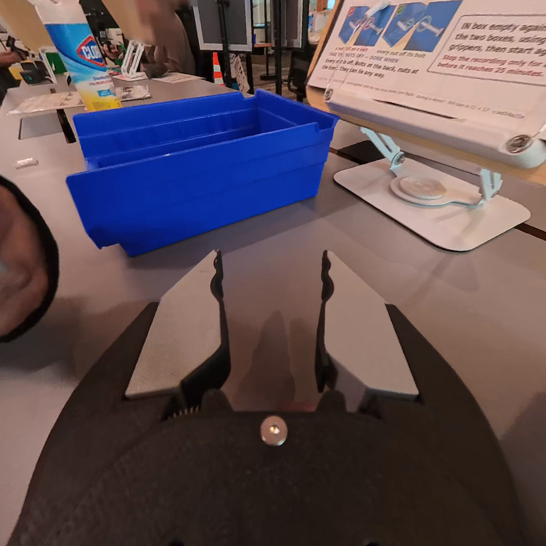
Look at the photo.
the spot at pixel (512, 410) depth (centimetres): 15.4
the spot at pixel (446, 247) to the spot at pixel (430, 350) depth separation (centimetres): 18.6
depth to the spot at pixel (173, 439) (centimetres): 4.8
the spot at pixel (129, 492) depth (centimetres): 4.1
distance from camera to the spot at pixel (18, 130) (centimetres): 61.6
